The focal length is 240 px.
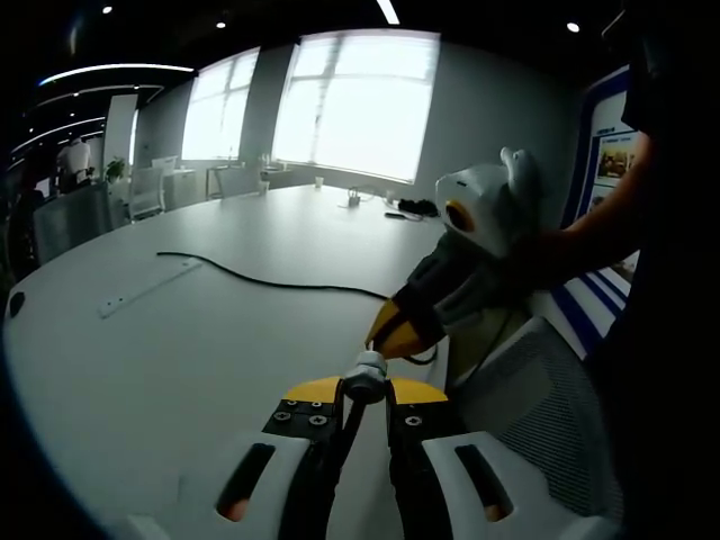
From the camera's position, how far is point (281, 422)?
0.234ft

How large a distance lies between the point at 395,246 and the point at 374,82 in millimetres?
2364

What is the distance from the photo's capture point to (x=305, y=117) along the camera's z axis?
2.479 m

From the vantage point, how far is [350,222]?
1.022 m

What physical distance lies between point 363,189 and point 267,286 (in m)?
2.056

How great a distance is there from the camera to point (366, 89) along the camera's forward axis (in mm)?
2107

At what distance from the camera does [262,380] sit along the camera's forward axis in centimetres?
27.0

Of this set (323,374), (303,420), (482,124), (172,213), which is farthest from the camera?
(482,124)

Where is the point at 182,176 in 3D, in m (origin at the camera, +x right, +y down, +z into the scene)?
(-2.644, -1.416, 2.519)

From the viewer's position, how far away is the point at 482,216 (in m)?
0.140

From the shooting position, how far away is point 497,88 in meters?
1.543

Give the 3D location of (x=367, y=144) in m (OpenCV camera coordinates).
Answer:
(0.035, -1.426, 2.377)

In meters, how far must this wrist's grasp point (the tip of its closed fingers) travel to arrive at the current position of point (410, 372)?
0.242

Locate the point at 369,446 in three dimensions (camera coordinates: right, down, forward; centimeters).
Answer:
(0.6, 19.5, 21.8)

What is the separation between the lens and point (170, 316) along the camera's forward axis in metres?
0.314

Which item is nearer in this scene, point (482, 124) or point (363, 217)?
point (363, 217)

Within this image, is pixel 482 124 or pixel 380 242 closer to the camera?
pixel 380 242

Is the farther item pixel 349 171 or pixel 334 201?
pixel 349 171

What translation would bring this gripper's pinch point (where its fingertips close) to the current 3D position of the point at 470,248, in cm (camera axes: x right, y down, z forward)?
(8.7, -8.0, 7.1)

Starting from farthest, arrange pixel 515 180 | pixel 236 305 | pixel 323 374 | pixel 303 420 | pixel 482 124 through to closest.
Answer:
1. pixel 482 124
2. pixel 236 305
3. pixel 323 374
4. pixel 515 180
5. pixel 303 420

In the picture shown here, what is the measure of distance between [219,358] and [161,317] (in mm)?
160

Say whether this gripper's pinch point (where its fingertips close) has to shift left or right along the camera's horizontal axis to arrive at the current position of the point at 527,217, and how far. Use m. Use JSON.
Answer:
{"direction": "right", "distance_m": 0.108}

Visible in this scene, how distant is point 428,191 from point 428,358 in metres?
2.197

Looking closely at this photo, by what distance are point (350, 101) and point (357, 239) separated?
91.25 inches

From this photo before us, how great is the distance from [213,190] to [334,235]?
3203 mm

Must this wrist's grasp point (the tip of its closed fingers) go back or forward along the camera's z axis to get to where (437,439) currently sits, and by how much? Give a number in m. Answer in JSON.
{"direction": "back", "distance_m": 0.054}

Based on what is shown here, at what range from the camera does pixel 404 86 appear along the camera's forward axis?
1.954 metres
